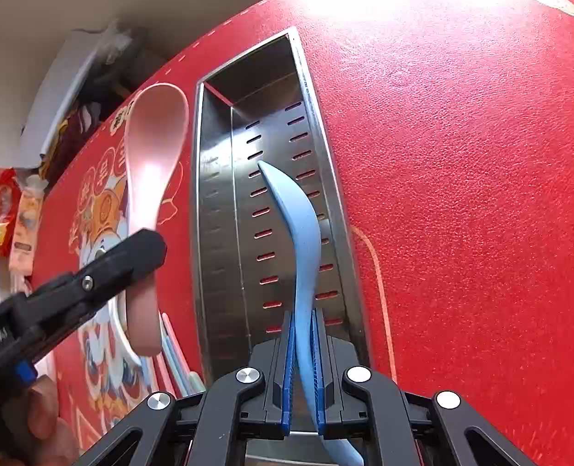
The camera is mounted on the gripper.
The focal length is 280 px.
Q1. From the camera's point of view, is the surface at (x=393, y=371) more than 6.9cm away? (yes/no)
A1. yes

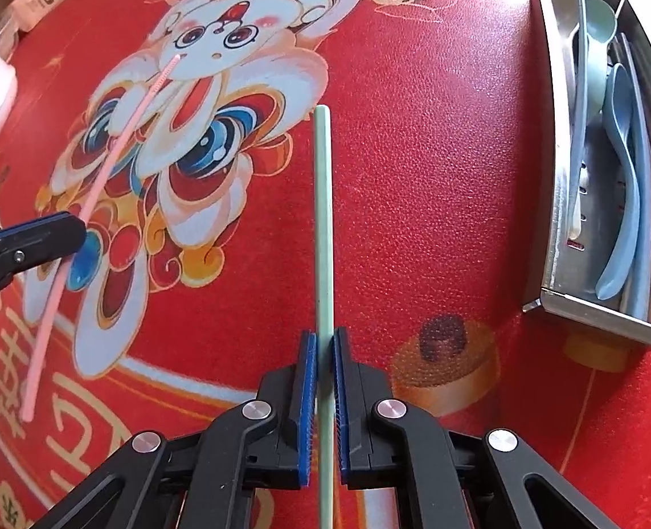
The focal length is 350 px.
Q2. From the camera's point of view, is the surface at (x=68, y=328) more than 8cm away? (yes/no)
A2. yes

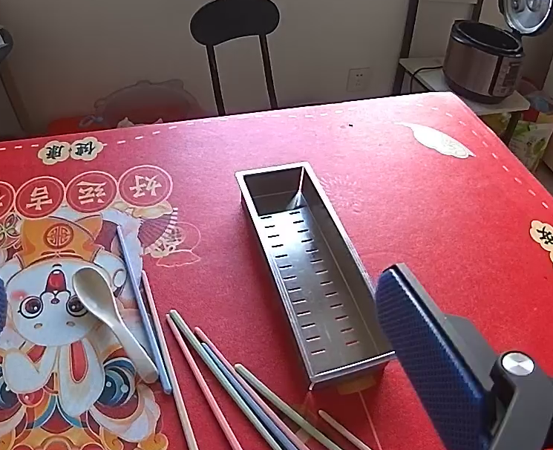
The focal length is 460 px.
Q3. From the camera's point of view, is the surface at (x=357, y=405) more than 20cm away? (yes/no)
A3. yes

